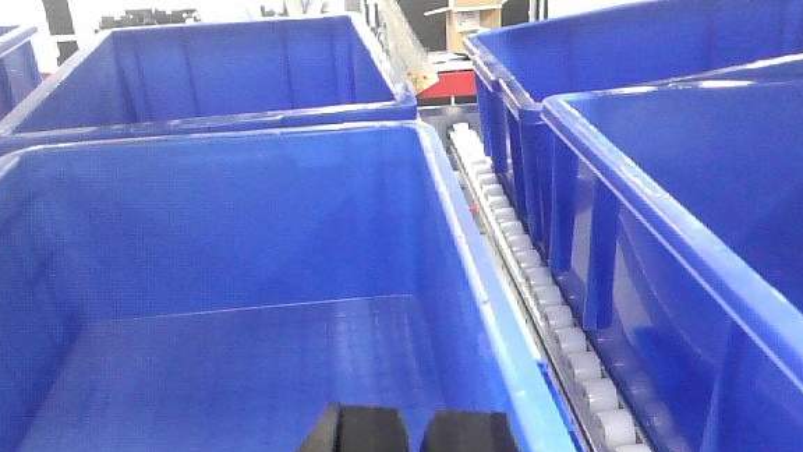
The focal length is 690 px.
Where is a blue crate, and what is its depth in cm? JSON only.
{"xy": [278, 73], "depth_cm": 101.2}
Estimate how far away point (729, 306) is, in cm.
32.5
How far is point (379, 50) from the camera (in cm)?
76.9
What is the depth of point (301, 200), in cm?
57.3
